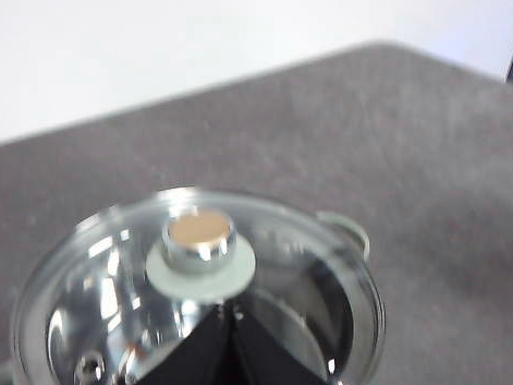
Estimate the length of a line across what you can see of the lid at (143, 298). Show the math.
True size: about 24.0 cm
Edge pixels: (19, 302), (375, 291)
Size in pixels = sqrt((375 - 19)^2 + (302 - 291)^2) = 356 px
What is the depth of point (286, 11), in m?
0.959
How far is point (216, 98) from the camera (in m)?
0.886
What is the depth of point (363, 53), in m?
1.042
